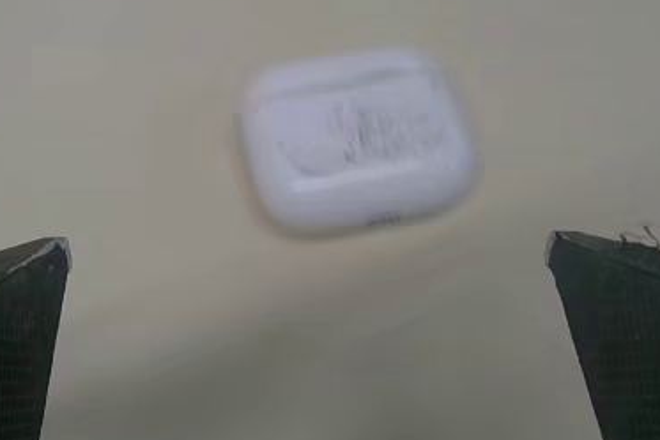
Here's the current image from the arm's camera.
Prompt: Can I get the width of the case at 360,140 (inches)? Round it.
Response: 2 in

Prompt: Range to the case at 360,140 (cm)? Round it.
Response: 16 cm

